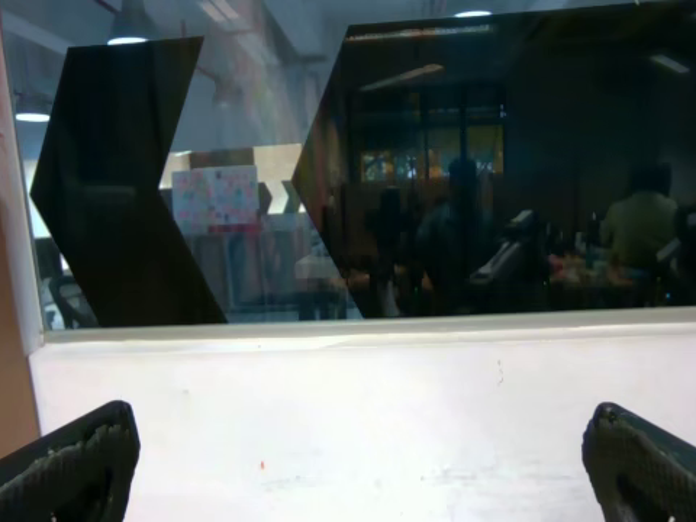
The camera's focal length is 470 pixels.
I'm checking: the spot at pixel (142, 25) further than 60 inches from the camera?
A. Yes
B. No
B
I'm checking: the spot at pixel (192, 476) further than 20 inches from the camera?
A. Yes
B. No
A
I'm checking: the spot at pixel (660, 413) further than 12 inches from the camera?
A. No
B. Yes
B
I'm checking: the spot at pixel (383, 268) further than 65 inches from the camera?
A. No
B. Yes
A
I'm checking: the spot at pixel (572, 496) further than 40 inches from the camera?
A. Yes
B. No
B
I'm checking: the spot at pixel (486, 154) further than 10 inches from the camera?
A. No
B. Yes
B
